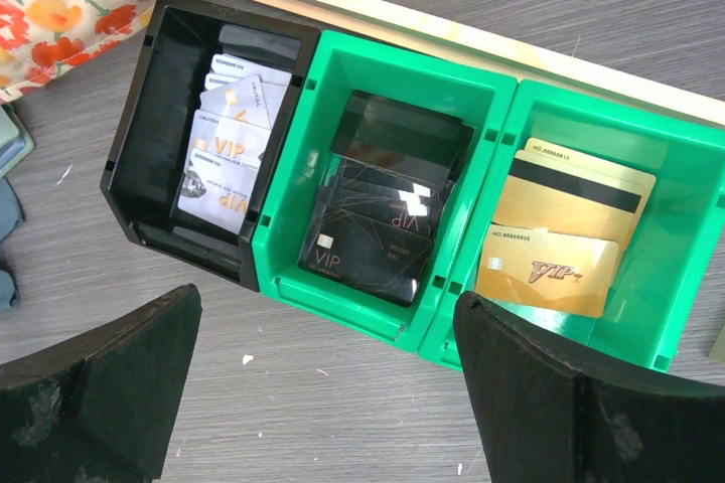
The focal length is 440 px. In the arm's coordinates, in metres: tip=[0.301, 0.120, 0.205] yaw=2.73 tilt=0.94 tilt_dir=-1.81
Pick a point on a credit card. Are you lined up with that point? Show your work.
Credit card: at (547, 271)
Going straight down, the gripper lands at: (383, 283)
Gap right in the picture ≈ 0.114 m
Gap up in the picture ≈ 0.009 m
Picture right, in the arm's axes = (cos(yaw), sin(yaw)) = (cos(2.73), sin(2.73)) = (-0.916, 0.400)
Picture up, in the arm's axes = (-sin(yaw), cos(yaw)) = (-0.400, -0.916)
Move = gap right * picture right + gap up * picture up = 0.114 * (-0.916, 0.400) + 0.009 * (-0.400, -0.916) = (-0.108, 0.037) m
New position = tip + move = (0.301, 0.120) + (-0.108, 0.037) = (0.193, 0.157) m
Length of the move = sqrt((-0.108)^2 + 0.037^2) = 0.114 m
Lined up (within 0.02 m)? 0.114 >= 0.02, so no
